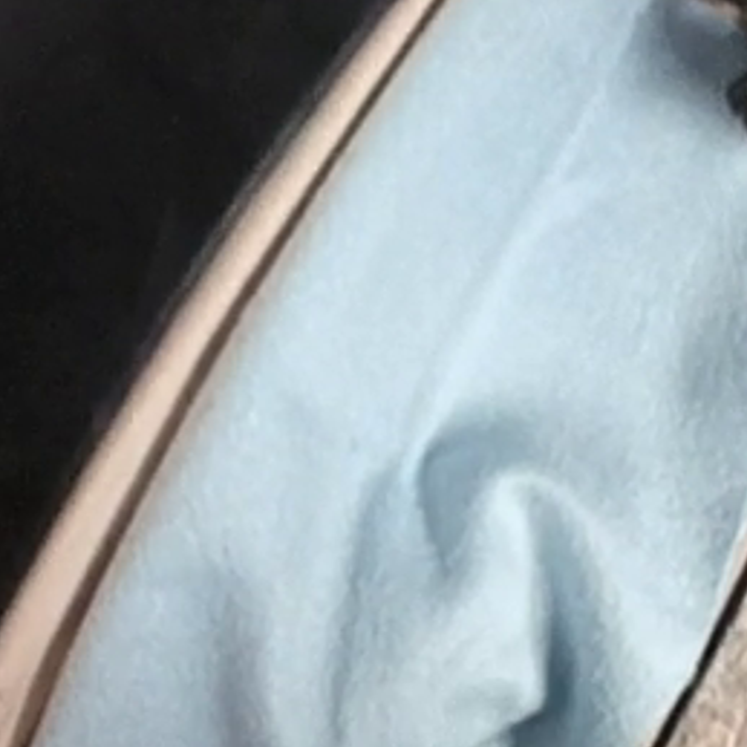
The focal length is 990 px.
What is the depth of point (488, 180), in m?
0.106
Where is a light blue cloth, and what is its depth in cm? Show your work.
Position in the image: (410, 598)
Endpoints: (222, 355), (714, 621)
Span in the image = sqrt((714 - 222)**2 + (621 - 355)**2) = 559 px
Physical span ~ 5.8 cm
Depth = focal length * physical span / span in the image = 990 * 5.8 / 559 = 10.3 cm
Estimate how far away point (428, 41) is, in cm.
10.4
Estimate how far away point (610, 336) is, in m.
0.108
